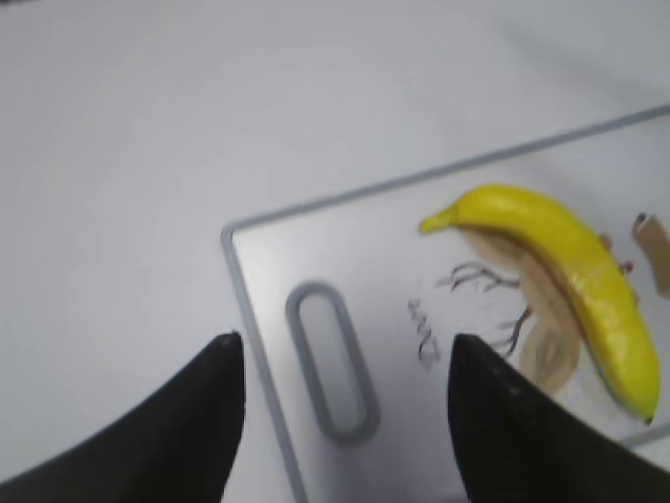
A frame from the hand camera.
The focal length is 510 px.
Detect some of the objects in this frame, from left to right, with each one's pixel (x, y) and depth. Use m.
white cutting board: [366, 245], 0.352 m
yellow banana: [594, 284], 0.322 m

